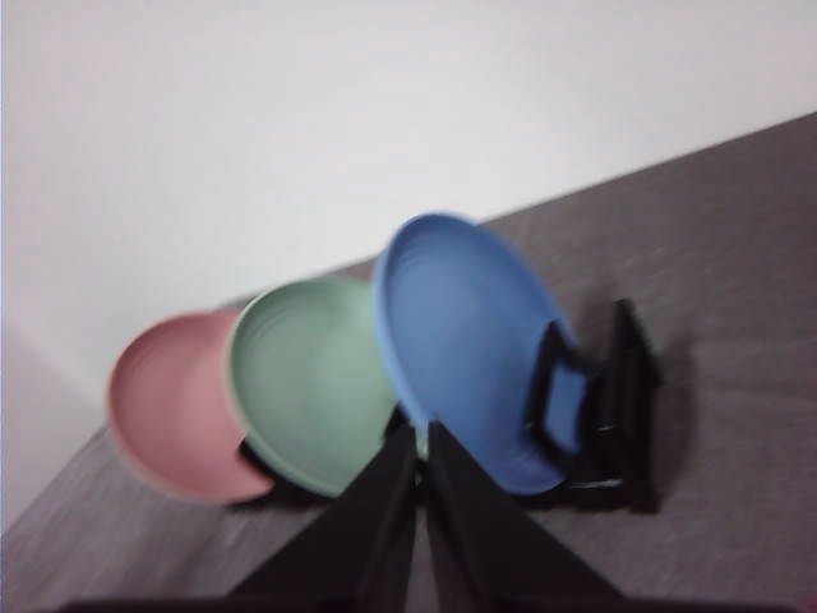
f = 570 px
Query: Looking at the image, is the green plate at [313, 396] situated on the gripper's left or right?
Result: left
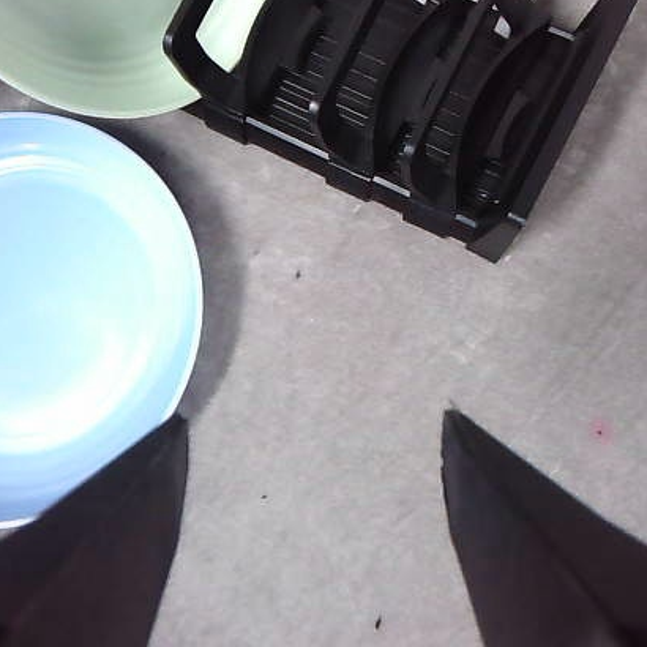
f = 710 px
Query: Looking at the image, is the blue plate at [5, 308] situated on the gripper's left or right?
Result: left
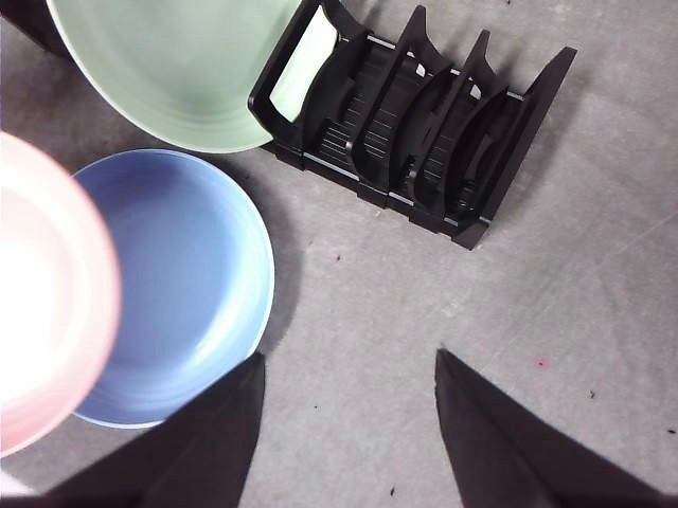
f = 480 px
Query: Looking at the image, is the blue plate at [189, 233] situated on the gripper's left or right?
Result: left
